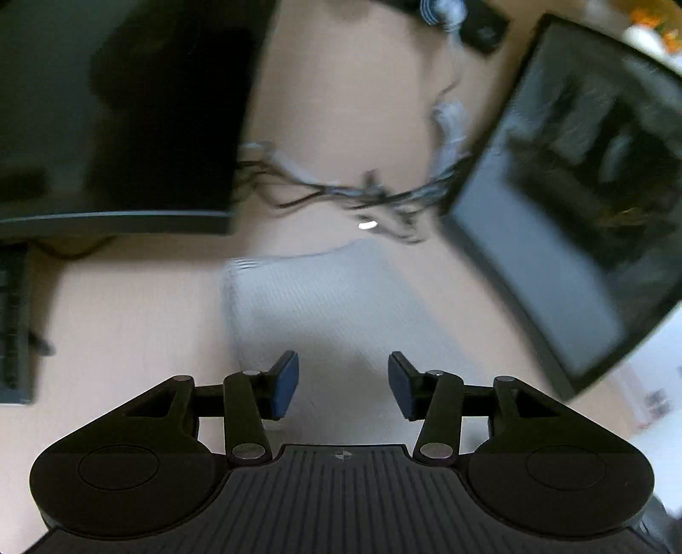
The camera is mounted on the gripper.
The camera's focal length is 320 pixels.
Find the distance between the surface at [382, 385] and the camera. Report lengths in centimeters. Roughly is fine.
Somewhere near 25 centimeters.
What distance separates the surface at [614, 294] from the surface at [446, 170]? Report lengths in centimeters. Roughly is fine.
About 32 centimeters.
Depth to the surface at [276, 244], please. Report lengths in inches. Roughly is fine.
I'd say 13 inches.
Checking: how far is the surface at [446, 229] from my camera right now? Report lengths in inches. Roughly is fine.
About 19 inches from the camera.
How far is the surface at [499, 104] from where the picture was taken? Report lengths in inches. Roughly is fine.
I'd say 15 inches.
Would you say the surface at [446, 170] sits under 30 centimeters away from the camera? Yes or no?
no
